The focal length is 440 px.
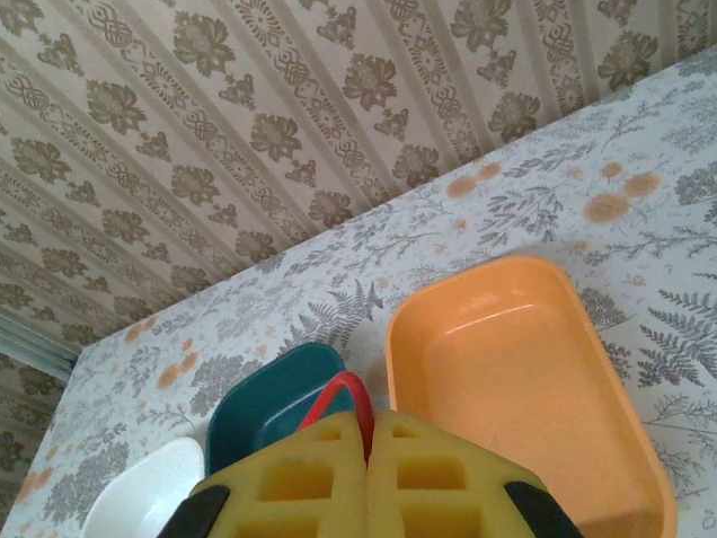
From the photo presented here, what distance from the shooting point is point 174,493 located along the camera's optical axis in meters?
0.490

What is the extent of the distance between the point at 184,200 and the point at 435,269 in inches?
14.81

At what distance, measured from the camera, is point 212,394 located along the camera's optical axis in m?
0.575

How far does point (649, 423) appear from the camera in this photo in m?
0.316

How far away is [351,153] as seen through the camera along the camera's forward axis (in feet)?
1.956

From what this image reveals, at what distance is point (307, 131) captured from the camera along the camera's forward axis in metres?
0.569

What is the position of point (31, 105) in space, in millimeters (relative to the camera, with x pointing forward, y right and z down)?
(524, -393, -196)

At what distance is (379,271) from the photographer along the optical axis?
0.555 m

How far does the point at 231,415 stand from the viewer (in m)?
0.461

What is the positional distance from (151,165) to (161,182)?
0.028 m

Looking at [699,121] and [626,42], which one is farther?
[626,42]

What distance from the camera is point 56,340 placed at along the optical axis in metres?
0.846

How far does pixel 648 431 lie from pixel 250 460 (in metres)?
0.344

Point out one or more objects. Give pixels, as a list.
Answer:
- red cable (348, 395)

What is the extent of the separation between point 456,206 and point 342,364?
0.856 ft

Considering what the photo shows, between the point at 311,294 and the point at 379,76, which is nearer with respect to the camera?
the point at 379,76

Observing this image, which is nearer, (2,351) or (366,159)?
(366,159)

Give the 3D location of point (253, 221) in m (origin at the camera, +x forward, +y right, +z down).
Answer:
(0.668, -0.160, -0.072)
